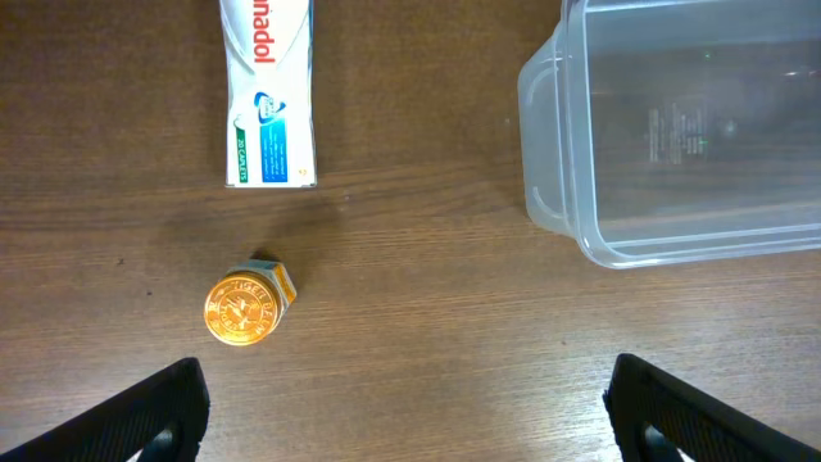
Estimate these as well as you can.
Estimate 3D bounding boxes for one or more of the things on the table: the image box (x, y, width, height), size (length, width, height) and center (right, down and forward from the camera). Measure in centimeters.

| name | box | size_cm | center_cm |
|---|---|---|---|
| small jar with orange lid | [204, 259, 92, 87] | [4.3, 3.7, 5.3] | [-9.0, 3.9, 24.6] |

